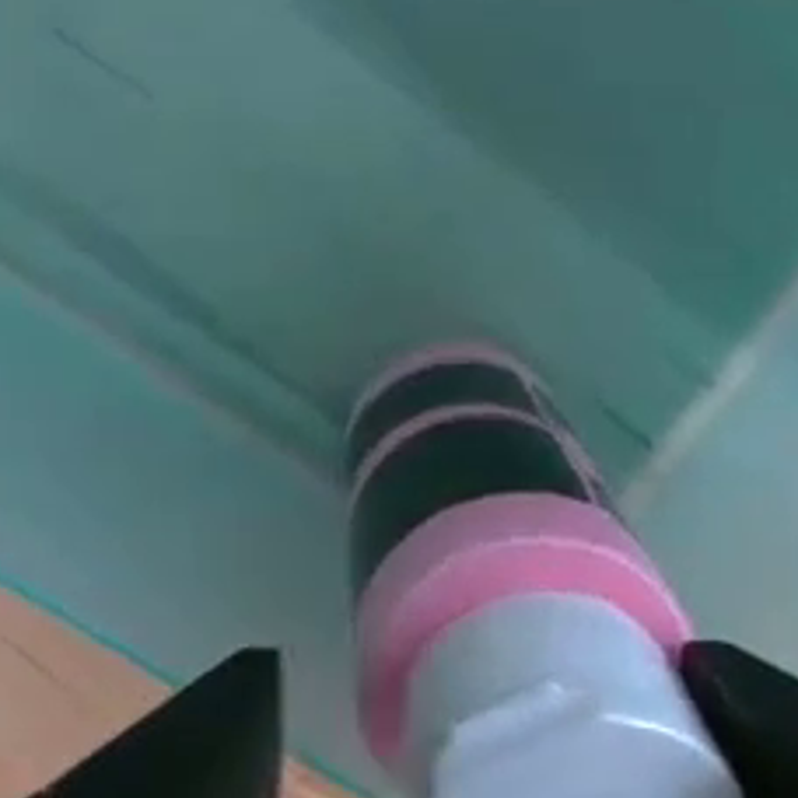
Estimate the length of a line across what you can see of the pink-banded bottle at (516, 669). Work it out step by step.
True span ≈ 2.9 cm
Opposite edges: (361, 718), (685, 616)
Apparent span = √((685 − 361)² + (718 − 616)²) = 340 px
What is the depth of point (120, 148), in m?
0.16
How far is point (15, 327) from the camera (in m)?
0.17
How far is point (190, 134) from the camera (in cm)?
16.3
